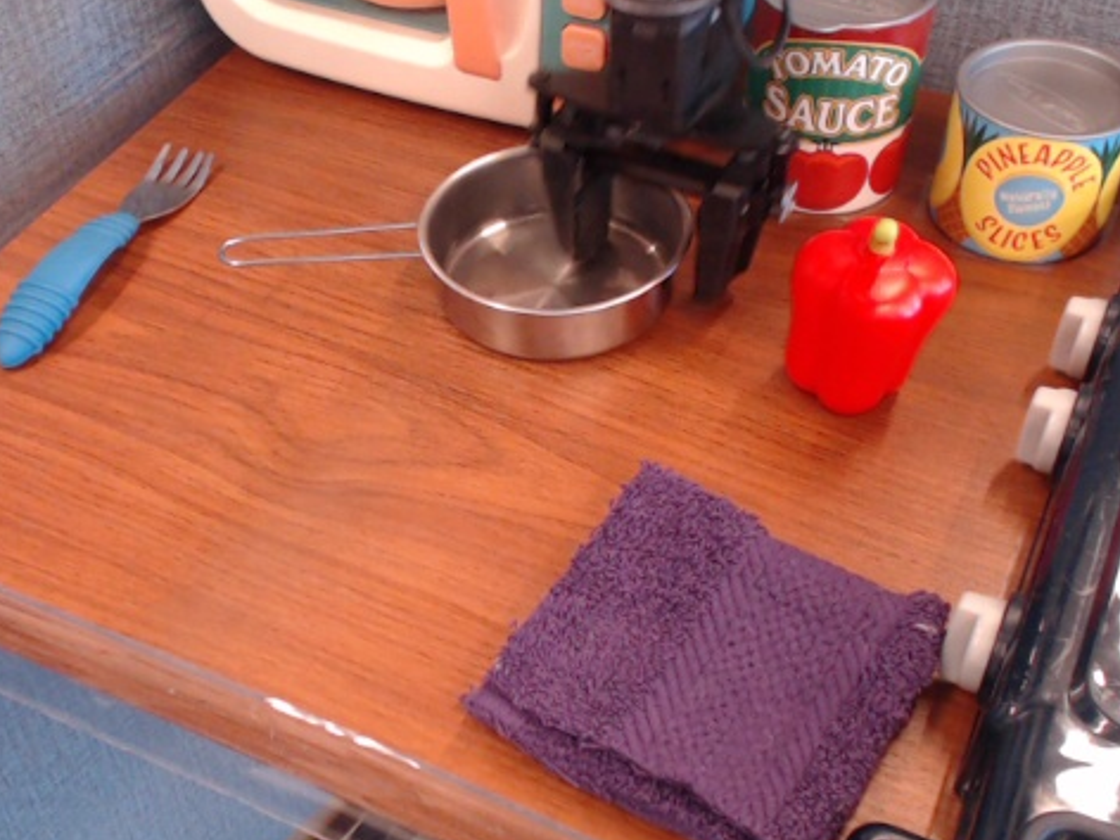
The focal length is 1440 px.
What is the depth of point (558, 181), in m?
0.515
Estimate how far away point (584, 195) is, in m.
0.524
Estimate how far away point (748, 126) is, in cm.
47.6
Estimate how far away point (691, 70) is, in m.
0.467
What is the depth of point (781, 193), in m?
0.479
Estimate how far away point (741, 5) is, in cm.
48.5
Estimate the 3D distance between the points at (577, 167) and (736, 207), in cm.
6.3
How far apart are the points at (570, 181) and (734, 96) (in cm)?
6.4
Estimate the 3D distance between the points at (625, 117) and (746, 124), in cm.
4.0
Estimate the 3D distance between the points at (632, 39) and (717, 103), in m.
0.042
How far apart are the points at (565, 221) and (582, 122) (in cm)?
3.7
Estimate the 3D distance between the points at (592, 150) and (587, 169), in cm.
0.9
